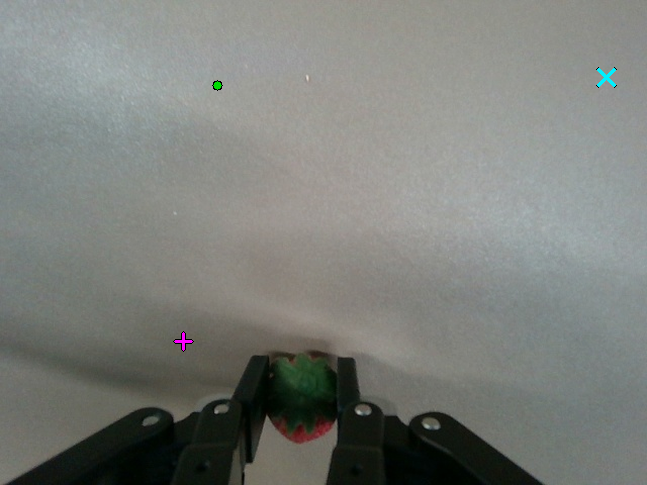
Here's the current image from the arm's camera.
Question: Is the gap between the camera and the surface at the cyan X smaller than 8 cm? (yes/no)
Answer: no

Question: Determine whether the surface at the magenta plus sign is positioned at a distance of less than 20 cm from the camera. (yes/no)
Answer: yes

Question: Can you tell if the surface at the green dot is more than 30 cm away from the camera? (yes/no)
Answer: no

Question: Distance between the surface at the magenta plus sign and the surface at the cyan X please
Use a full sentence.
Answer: The distance from the surface at the magenta plus sign to the surface at the cyan X is 20.1 cm.

